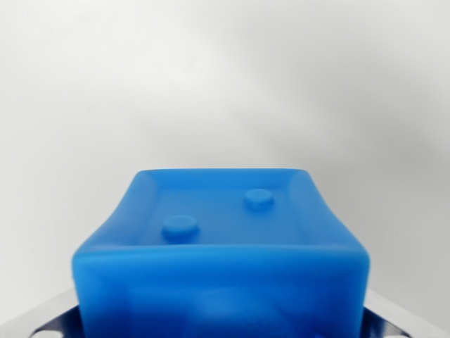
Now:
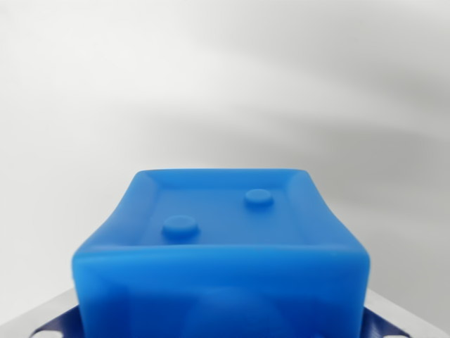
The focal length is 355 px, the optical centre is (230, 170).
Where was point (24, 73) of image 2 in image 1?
[93, 165]
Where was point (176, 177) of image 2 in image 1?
moved
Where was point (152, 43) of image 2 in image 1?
hidden
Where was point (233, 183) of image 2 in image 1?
moved
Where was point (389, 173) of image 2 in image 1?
out of view
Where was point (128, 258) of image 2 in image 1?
on the gripper
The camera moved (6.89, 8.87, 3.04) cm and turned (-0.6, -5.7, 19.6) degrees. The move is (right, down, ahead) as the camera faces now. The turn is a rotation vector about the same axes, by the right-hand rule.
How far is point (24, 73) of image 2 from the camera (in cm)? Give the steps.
Same point in image 1: (93, 165)
Lens distortion: small
Corrected for the turn = (93, 165) rotated by (0.6, 5.7, -19.6) degrees = (137, 200)
Shift in y = 200 - 73 = 127 px
Pixels from centre = 200 - 170 = 30 px
Depth = (focal length * move down - pixels from centre * move ahead) / shift = (355 * 8.87 - 30 * 3.04) / 127 = (3148.85 - 91.2) / 127 = 3057.65 / 127 = 24.1 cm
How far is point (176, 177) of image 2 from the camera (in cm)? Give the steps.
Same point in image 1: it moved, so can't triangulate
Depth by eye ~ 10.5 cm
